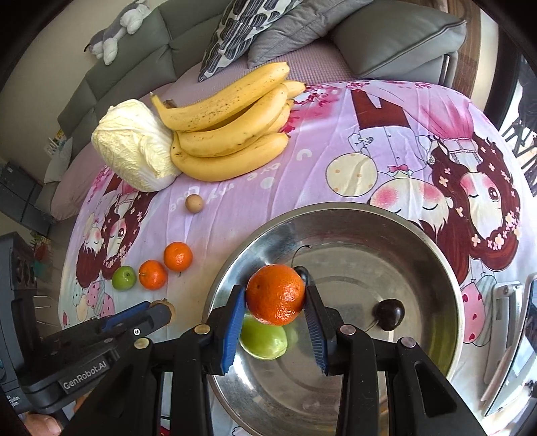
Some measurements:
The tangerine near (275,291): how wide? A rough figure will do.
Around 3 cm.
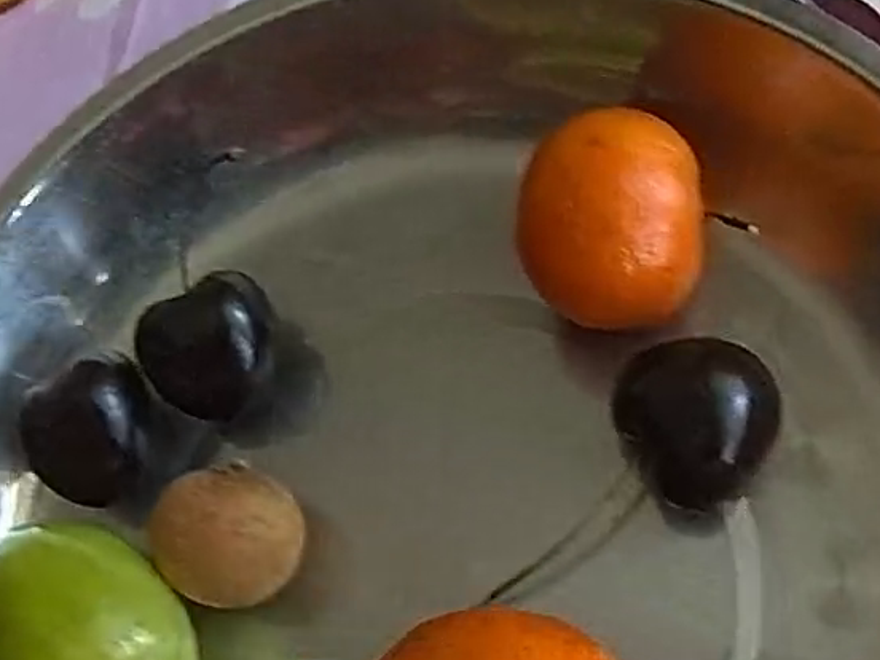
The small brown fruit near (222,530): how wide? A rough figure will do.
Around 3 cm.
